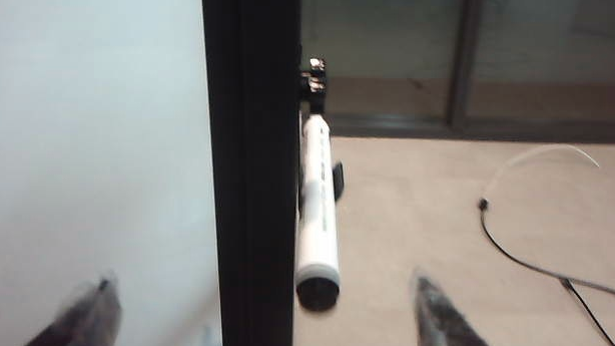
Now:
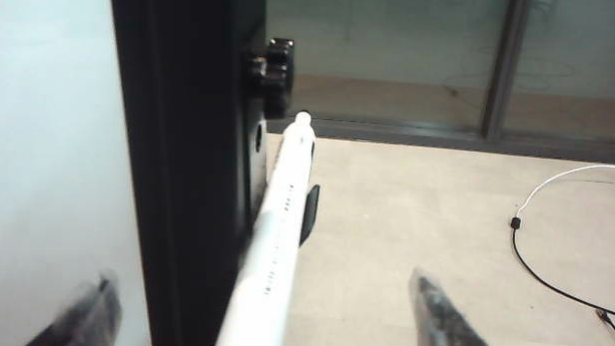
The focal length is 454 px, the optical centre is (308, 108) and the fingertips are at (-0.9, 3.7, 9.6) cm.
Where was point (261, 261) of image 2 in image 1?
[317, 211]
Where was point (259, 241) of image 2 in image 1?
[312, 199]
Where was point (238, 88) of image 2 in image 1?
[298, 95]
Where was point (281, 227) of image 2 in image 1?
[323, 191]
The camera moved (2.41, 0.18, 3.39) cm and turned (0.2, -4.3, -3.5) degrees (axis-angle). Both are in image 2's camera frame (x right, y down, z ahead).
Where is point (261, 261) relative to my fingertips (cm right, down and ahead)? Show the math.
Match in image 1: (317, 211)
Lens distortion: small
Corrected for the turn = (317, 211) rotated by (-0.2, 4.3, 3.5) degrees = (345, 214)
Disparity in x = 345 - 261 = 84 px
Pixels from centre = 345 - 308 = 37 px
Depth = (focal length · move right - pixels from centre · move ahead) / disparity = (454 · 2.41 - 37 · 3.39) / 84 = (1094.14 - 125.43) / 84 = 968.71 / 84 = 11.5 cm
Right of the camera = (x - centre x) · depth / focal length = (261 - 308) · 11.5 / 454 = -1.2 cm
Down from the camera = (y - centre y) · depth / focal length = (261 - 108) · 11.5 / 454 = 3.9 cm
From the fingertips = (right, down, depth) - fingertips = (-1.2, 3.9, 11.5) - (-0.9, 3.7, 9.6) = (-0.3, 0.2, 1.9) cm
Between the fingers? no
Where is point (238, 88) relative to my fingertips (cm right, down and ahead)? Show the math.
Match in image 1: (298, 95)
Lens distortion: small
Corrected for the turn = (298, 95) rotated by (-0.2, 4.3, 3.5) degrees = (333, 97)
Disparity in x = 333 - 238 = 95 px
Pixels from centre = 333 - 308 = 25 px
Depth = (focal length · move right - pixels from centre · move ahead) / disparity = (454 · 2.41 - 25 · 3.39) / 95 = (1094.14 - 84.75) / 95 = 1009.39 / 95 = 10.6 cm
Right of the camera = (x - centre x) · depth / focal length = (238 - 308) · 10.6 / 454 = -1.6 cm
Down from the camera = (y - centre y) · depth / focal length = (88 - 108) · 10.6 / 454 = -0.5 cm
From the fingertips = (right, down, depth) - fingertips = (-1.6, -0.5, 10.6) - (-0.9, 3.7, 9.6) = (-0.7, -4.2, 1.0) cm
Between the fingers? no
